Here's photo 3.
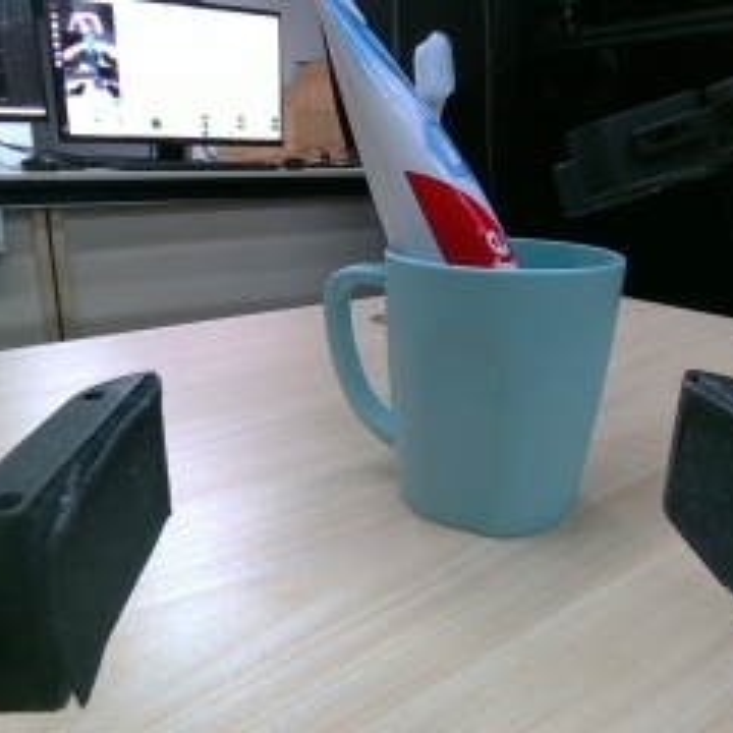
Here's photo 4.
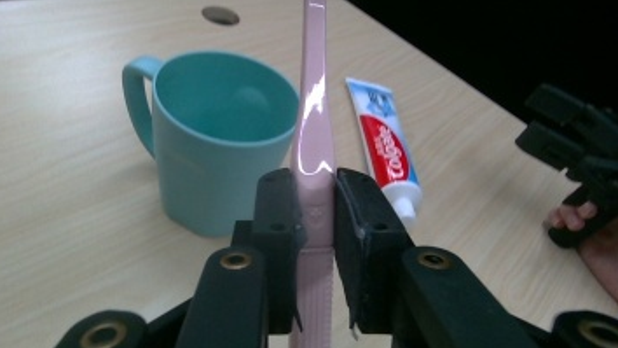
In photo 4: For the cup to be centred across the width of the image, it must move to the right.
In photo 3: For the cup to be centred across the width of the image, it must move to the left.
